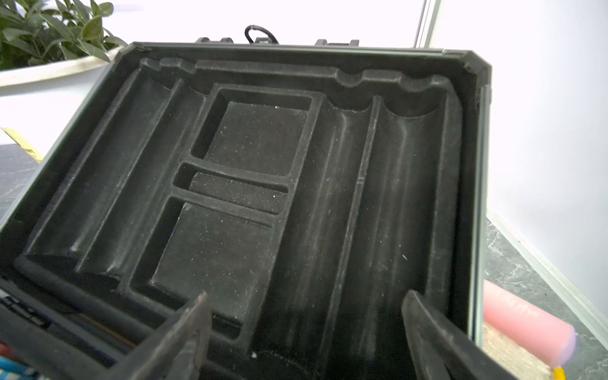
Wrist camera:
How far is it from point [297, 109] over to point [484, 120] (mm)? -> I get 126 mm.
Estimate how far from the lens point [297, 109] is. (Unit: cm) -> Looks like 18.1 cm.
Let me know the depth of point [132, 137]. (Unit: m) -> It's about 0.203 m away.
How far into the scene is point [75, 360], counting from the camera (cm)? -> I'd say 10.1 cm.
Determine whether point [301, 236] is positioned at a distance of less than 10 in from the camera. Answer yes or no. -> Yes.
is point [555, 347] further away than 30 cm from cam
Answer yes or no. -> No.
